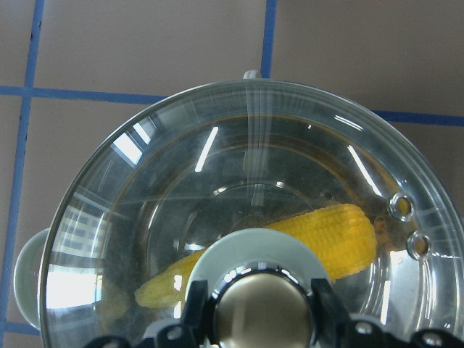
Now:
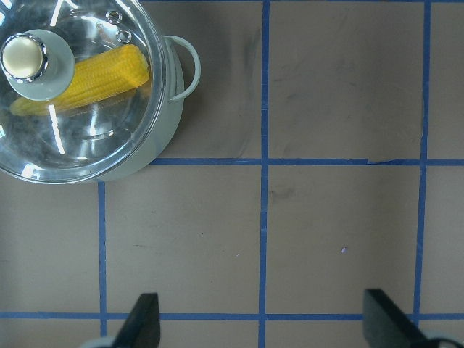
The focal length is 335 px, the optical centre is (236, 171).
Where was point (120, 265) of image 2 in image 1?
out of view
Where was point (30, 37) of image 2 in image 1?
[288, 271]
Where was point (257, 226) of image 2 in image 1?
out of view
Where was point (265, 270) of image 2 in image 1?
out of view
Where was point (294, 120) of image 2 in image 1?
out of view
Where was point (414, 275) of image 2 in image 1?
out of view
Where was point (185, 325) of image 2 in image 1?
out of view
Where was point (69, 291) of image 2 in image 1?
out of view
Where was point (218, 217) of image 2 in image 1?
out of view
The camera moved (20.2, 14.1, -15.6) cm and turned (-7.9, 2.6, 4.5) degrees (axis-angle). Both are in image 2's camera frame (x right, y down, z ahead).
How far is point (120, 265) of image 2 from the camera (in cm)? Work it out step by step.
Match in image 1: out of view, so can't triangulate
Depth by eye ≈ 50.4 cm
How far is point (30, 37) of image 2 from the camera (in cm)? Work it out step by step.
Match in image 1: (288, 271)
Lens distortion: small
Corrected for the turn = (288, 271) rotated by (7.9, -2.6, -4.5) degrees = (277, 218)
Shift in x = 277 - 30 = 247 px
Pixels from centre = 277 - 236 = 41 px
Depth = (focal length · move right - pixels from centre · move ahead) / shift = (335 · 20.2 - 41 · (-15.6)) / 247 = (6767 - (-639.6)) / 247 = 7406.6 / 247 = 30.0 cm
